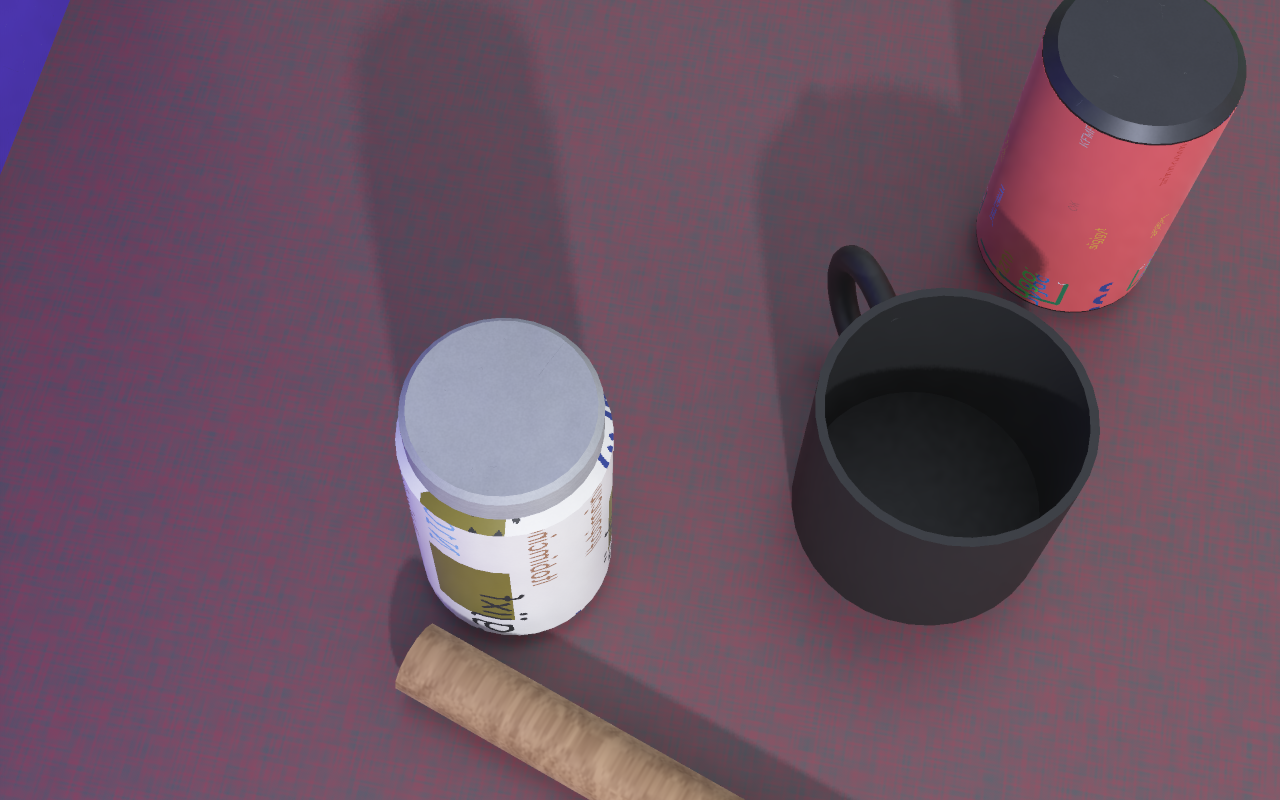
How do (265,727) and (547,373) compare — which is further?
(265,727)

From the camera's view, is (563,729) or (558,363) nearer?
(558,363)

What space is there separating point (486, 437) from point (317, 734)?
0.478 ft

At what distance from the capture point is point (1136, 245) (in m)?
0.637

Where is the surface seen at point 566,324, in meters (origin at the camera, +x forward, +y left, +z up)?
(0.675, 0.027, 0.028)

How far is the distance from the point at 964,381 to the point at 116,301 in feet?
1.026

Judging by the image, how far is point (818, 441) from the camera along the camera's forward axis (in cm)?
57.5

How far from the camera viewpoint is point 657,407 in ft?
2.171

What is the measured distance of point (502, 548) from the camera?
54.2 cm

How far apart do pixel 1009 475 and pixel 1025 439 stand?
14mm

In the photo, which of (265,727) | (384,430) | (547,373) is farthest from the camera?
(384,430)

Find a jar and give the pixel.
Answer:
(508,473)

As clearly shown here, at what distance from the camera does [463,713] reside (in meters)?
0.591

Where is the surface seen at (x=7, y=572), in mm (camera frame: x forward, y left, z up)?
(630, 219, -60)

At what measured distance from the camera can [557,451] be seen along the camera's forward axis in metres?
0.523

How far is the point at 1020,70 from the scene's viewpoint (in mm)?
729

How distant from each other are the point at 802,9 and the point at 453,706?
323 millimetres

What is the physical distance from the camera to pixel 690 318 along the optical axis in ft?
2.223
